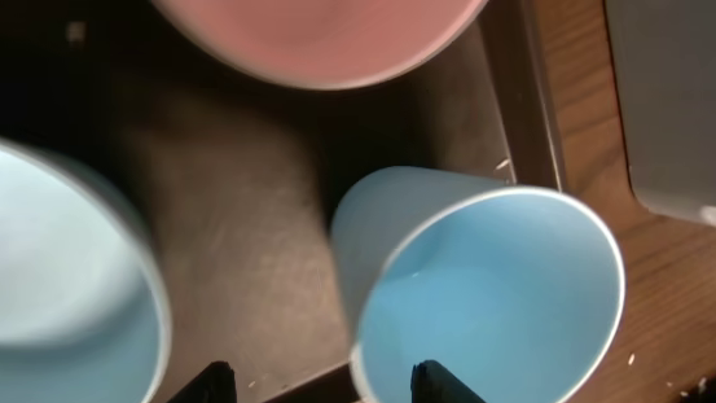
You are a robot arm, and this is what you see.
Q: The brown tray seen at <234, 154> left of the gripper? Reply YES or NO.
A: YES
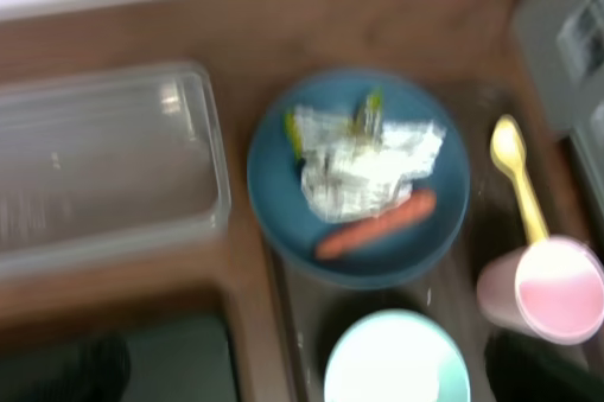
Q: The blue plate seen at <376, 267> left of the gripper? Reply YES or NO.
A: NO
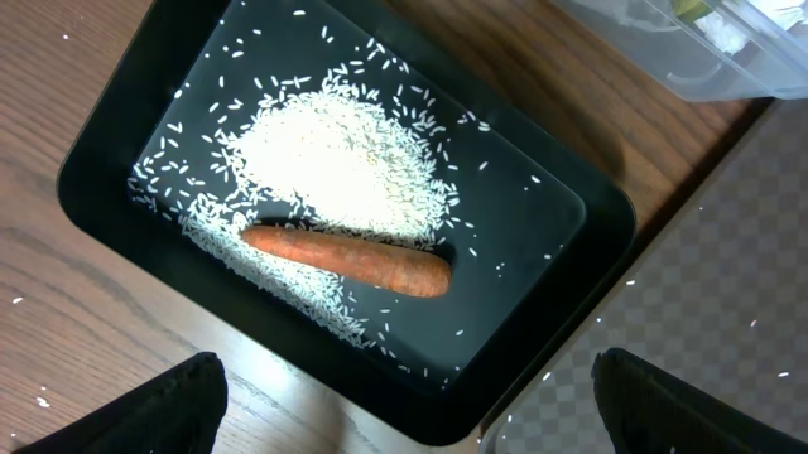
Q: The black tray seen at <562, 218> left of the gripper? Reply YES or NO.
A: NO
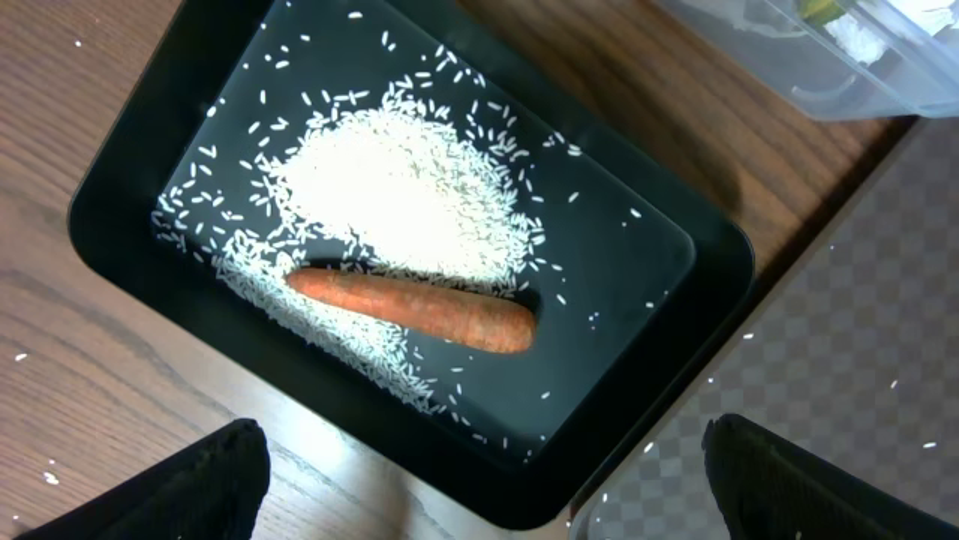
Q: The black tray seen at <681, 254> left of the gripper? Reply YES or NO.
A: NO
